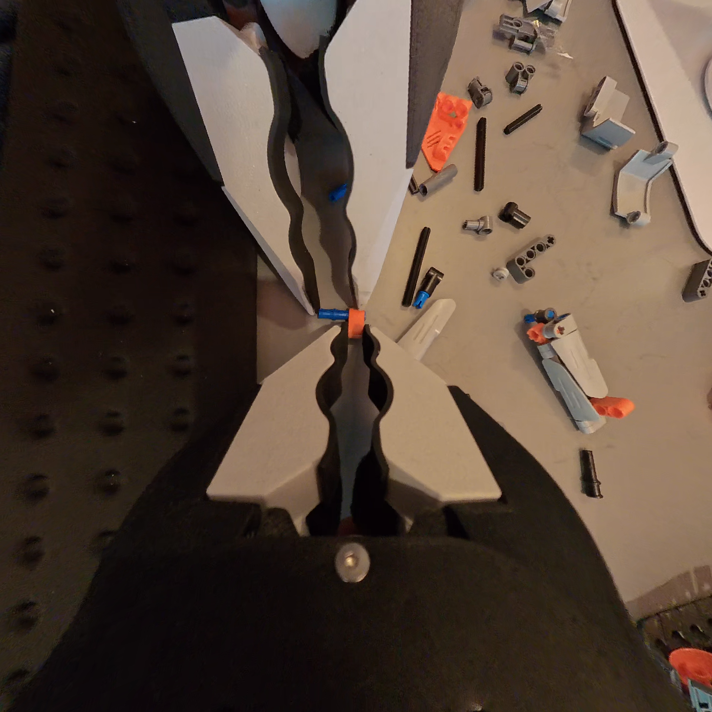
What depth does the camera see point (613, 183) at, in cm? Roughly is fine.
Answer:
20 cm
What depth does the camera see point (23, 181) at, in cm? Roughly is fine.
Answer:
12 cm
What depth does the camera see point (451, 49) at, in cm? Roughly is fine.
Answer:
8 cm
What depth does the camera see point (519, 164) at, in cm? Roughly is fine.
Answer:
19 cm
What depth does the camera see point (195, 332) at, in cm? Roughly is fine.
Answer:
12 cm
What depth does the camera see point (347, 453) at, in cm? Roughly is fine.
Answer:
15 cm
